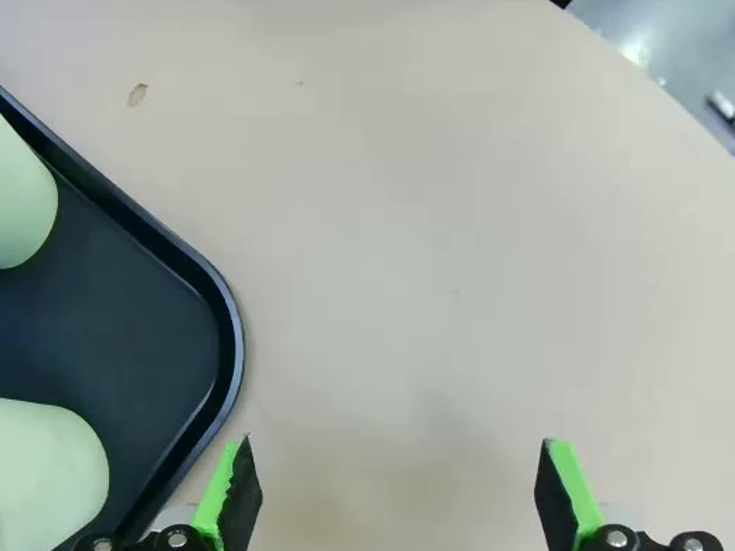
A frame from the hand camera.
(1) Which one is more in the foreground, the spot at pixel (x=55, y=92) or the spot at pixel (x=545, y=13)?
Solution: the spot at pixel (x=55, y=92)
(2) Which one is more in the foreground, the spot at pixel (x=272, y=9) or the spot at pixel (x=662, y=533)?
Solution: the spot at pixel (x=662, y=533)
(3) More than 36 cm between the camera and the spot at pixel (x=147, y=31)? Write 1 for yes and 0 for no.
Solution: 0
(4) Camera distance of the spot at pixel (x=657, y=272)?
Solution: 27.8 cm
(5) What depth would a depth sensor at the camera report for the spot at pixel (x=483, y=190)?
Solution: 27.7 cm
